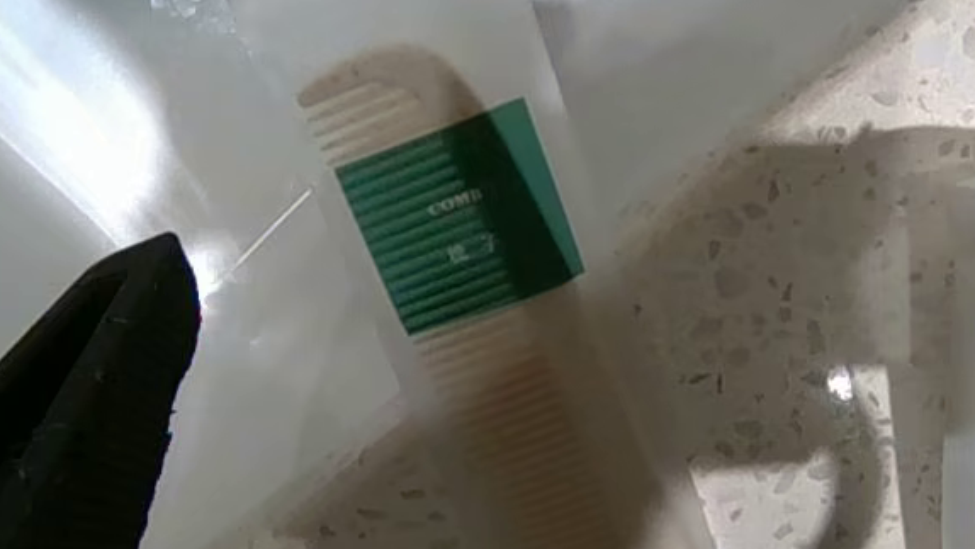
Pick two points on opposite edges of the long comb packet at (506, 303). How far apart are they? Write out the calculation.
Physical size ≈ 3.6 cm
Edges: (387, 344), (609, 269)
Size in pixels = √((609 − 387)² + (344 − 269)²) = 234 px
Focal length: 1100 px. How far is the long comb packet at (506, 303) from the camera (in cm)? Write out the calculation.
Distance from the camera = focal length × physical size ÷ size in pixels = 1100 × 3.6 ÷ 234 = 16.9 cm
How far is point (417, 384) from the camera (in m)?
0.174
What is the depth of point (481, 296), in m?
0.166
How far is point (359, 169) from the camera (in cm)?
15.9
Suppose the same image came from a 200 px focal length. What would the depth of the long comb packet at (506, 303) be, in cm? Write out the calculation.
Distance from the camera = focal length × physical size ÷ size in pixels = 200 × 3.6 ÷ 234 = 3.1 cm
